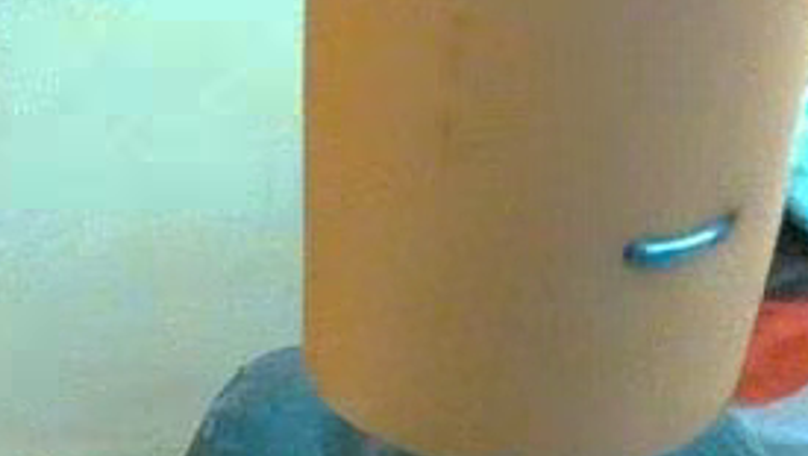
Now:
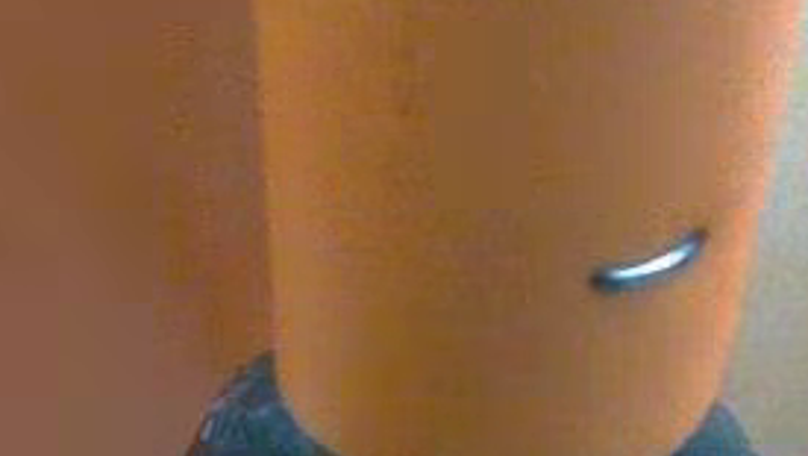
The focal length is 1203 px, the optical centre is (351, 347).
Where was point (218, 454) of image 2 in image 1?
on the gripper
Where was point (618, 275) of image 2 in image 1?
moved
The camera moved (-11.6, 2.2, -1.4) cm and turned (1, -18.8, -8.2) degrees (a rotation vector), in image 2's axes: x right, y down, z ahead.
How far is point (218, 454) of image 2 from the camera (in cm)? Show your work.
Match in image 1: it moves with the camera, so can't triangulate
Estimated depth ≈ 7.4 cm
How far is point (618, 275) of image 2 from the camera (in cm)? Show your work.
Match in image 1: it moved, so can't triangulate
Estimated depth ≈ 5.7 cm
